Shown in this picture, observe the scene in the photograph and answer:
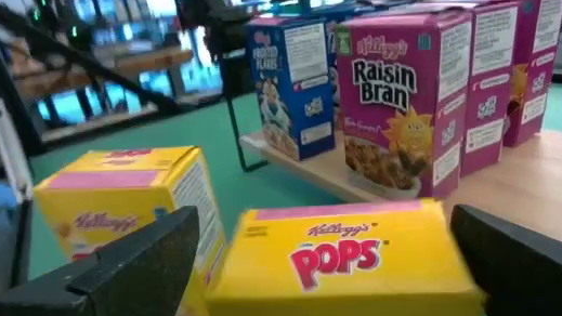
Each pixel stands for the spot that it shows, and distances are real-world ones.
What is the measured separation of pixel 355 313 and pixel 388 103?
0.157 m

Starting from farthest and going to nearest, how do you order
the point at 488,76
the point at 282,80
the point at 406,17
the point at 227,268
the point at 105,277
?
1. the point at 282,80
2. the point at 488,76
3. the point at 406,17
4. the point at 227,268
5. the point at 105,277

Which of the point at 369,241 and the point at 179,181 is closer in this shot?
the point at 369,241

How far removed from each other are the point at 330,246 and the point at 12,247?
359 mm

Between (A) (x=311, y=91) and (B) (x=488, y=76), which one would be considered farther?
(A) (x=311, y=91)

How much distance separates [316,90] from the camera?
0.949 ft

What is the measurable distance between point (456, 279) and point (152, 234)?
74 mm

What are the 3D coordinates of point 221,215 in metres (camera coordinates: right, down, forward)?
(-0.054, 0.054, 0.327)

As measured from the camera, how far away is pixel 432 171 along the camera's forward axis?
210mm

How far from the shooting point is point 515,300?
0.076 metres

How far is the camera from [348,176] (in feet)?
0.866

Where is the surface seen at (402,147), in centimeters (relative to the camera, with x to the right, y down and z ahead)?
(7.7, -0.6, 21.8)

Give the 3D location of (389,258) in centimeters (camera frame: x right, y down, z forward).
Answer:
(2.8, 2.6, 8.9)

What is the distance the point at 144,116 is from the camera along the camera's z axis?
0.600 m

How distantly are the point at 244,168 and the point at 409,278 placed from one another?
12.65 inches

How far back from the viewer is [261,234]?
0.104m

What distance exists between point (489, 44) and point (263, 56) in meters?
0.166

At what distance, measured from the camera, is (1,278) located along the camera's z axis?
0.972ft

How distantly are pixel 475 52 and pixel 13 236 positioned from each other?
43.0 centimetres

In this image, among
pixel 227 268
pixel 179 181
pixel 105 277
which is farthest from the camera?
pixel 179 181

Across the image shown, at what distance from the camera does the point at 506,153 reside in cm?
27.9

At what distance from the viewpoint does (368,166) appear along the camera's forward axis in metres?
0.244

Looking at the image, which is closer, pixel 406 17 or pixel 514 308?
pixel 514 308
